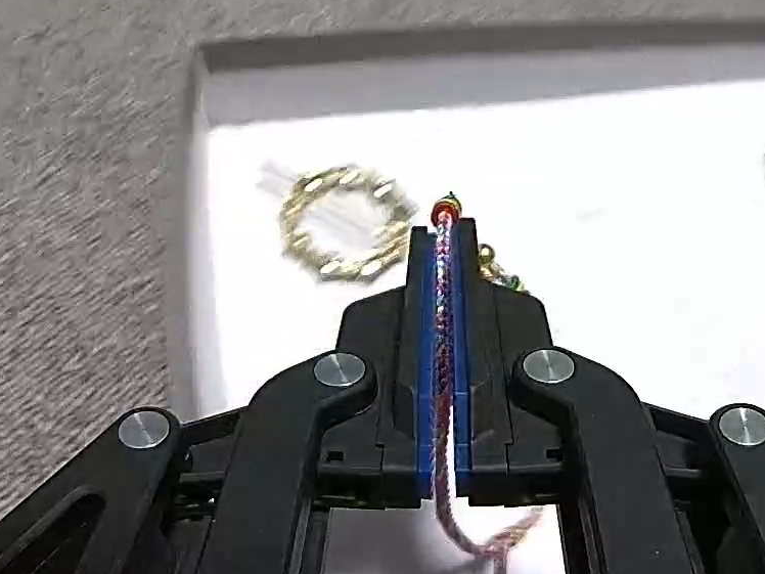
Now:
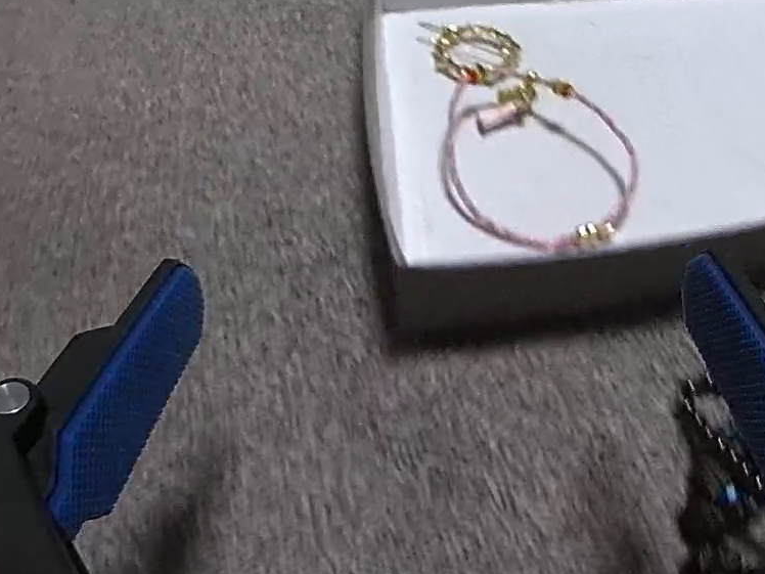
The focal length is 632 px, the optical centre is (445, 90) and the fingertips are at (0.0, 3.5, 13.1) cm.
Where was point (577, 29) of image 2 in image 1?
[483, 158]
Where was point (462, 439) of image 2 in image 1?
out of view
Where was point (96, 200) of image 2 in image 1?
out of view
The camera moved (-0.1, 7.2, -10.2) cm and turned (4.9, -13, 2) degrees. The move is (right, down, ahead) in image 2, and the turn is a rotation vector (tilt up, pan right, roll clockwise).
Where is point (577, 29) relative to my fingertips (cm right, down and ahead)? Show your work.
Same point in image 1: (483, 158)
Lens distortion: small
With the camera's turn undone = (483, 158) rotated by (-4.9, 13, -2) degrees = (637, 213)
Shift in y = 213 - 29 = 184 px
Pixels from centre = 213 - 90 = 123 px
Depth = (focal length * move down - pixels from centre * move ahead) / shift = (632 * 7.2 - 123 * (-10.2)) / 184 = (4550.4 - (-1254.6)) / 184 = 5805 / 184 = 31.5 cm
Right of the camera = (x - centre x) * depth / focal length = (577 - 445) * 31.5 / 632 = 6.6 cm
Down from the camera = (y - centre y) * depth / focal length = (29 - 90) * 31.5 / 632 = -3.0 cm
Offset = (right, down, depth) - fingertips = (6.6, -3.0, 31.5) - (0.0, 3.5, 13.1) = (6.6, -6.5, 18.4) cm
Would the fingertips close on that exact spot? no
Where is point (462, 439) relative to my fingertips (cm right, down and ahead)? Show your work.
Same point in image 1: out of view, so can't triangulate
Depth: about 14.9 cm
Right of the camera: about 0.5 cm
Down from the camera: about 9.2 cm
Offset = (right, down, depth) - fingertips = (0.5, 9.2, 14.9) - (0.0, 3.5, 13.1) = (0.5, 5.7, 1.8) cm
Would the fingertips close on that exact spot? no
